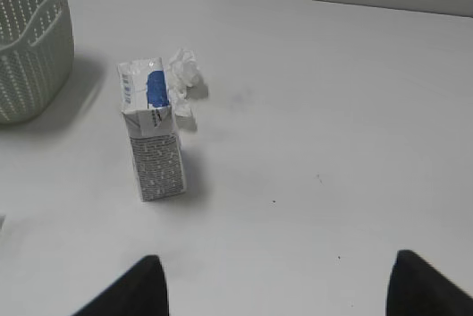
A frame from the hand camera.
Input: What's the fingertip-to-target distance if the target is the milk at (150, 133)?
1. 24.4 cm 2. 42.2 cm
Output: 1.
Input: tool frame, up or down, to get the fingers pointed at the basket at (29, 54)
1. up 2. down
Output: 1.
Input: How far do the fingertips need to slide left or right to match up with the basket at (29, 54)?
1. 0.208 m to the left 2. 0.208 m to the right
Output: 1.
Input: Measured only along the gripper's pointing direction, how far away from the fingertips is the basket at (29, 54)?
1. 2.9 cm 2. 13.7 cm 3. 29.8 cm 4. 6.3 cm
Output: 3.
